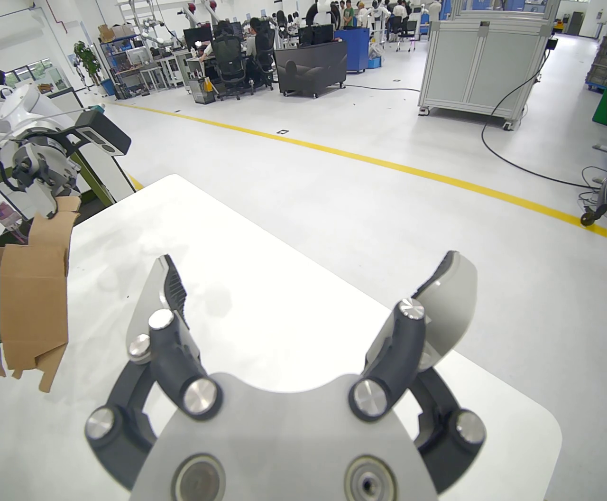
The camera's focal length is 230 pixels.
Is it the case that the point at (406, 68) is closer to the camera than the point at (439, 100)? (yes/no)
No.
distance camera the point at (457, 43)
Its depth is about 197 cm.
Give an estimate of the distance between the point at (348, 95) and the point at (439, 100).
They're about 132 cm apart.
